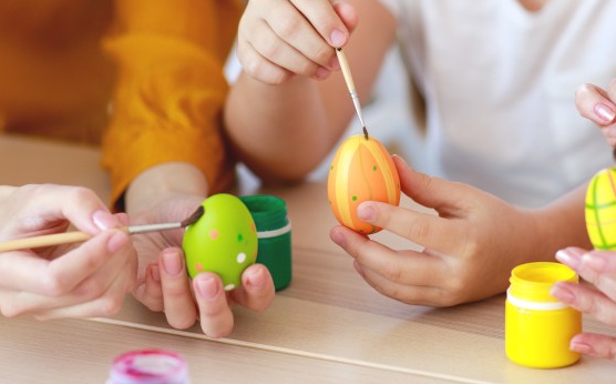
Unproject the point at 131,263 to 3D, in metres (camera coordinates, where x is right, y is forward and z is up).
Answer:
(-0.15, 0.98, -0.06)

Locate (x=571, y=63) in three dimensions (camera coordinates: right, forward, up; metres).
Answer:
(0.37, 1.58, 0.18)

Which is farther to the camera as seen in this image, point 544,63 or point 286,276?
point 544,63

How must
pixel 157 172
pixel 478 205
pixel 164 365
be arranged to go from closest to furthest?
1. pixel 164 365
2. pixel 478 205
3. pixel 157 172

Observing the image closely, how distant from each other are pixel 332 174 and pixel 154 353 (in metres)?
0.29

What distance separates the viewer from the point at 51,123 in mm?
1759

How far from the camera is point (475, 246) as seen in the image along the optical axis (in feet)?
3.30

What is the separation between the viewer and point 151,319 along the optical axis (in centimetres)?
102

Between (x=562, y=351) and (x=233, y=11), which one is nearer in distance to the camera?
(x=562, y=351)

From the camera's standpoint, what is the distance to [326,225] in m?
1.25

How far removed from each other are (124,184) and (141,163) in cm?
3

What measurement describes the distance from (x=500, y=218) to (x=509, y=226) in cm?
1

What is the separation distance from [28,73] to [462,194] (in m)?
0.88

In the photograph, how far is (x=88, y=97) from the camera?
1.75m

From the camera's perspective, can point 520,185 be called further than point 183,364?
Yes

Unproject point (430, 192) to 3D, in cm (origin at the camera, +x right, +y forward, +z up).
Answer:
(11, 104, 0)

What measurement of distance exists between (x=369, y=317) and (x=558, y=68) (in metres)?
0.71

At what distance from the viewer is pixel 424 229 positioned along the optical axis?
99 centimetres

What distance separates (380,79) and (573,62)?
626 millimetres

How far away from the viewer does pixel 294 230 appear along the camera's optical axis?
4.05 ft

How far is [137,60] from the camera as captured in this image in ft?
4.70

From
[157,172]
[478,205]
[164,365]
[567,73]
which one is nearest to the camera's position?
[164,365]

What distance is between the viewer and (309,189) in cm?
138
